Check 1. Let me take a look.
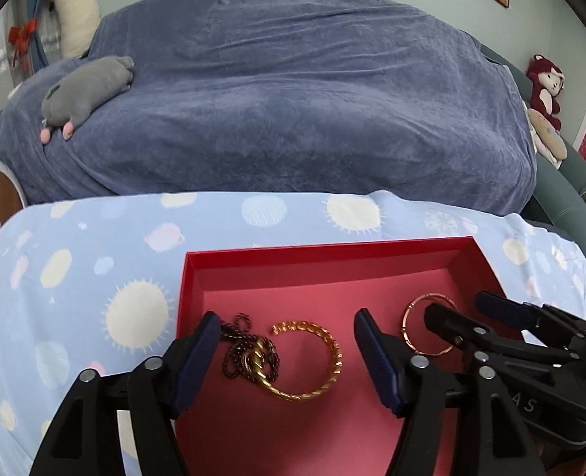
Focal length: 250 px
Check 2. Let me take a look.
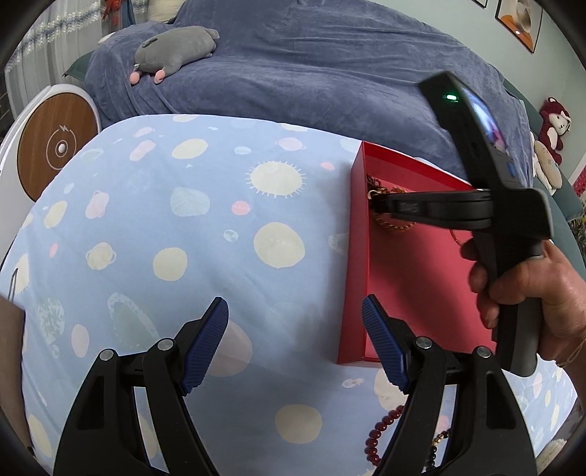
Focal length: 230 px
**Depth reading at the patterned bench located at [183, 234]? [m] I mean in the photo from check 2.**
0.194 meters.

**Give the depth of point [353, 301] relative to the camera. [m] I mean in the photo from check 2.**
0.157 meters.

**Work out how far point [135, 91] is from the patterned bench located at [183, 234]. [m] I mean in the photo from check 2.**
0.875 meters.

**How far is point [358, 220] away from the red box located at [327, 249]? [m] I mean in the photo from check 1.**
0.101 meters.

